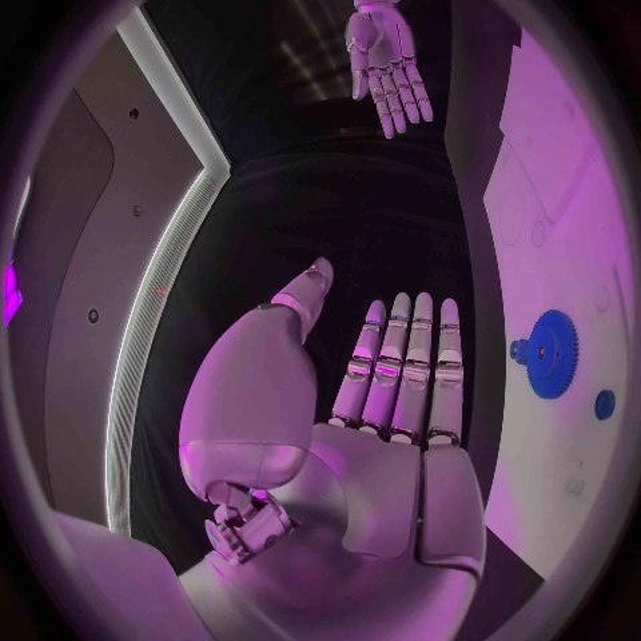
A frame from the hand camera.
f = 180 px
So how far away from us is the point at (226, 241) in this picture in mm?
Approximately 987 mm.

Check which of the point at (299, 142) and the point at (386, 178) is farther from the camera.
The point at (299, 142).

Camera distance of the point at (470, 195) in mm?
Approximately 277 mm.

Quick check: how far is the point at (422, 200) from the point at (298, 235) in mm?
Approximately 578 mm.

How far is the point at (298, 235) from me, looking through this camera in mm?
Approximately 808 mm.

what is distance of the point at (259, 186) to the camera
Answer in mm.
Approximately 1029 mm.

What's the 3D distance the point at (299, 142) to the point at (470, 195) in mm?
Approximately 1159 mm.

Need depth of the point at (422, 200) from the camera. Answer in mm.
Approximately 665 mm.

